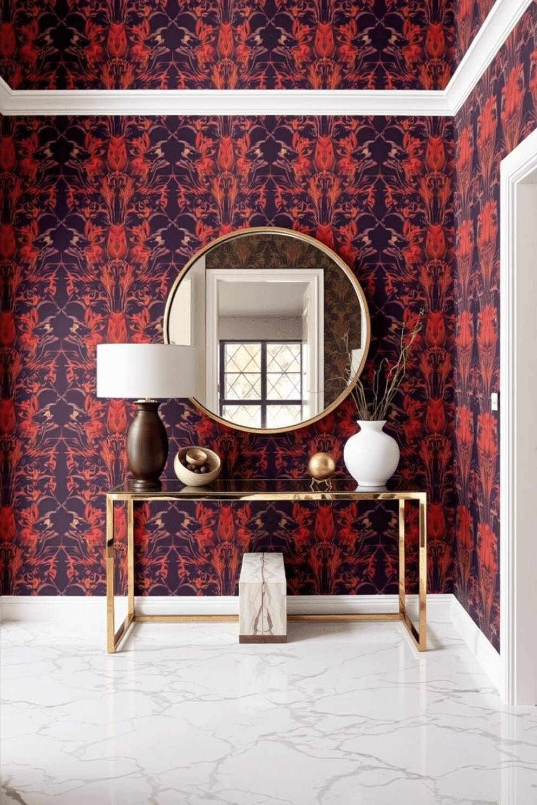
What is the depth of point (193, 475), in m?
3.29
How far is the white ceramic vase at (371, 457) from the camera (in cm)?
326.0
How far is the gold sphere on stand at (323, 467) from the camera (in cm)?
331.4
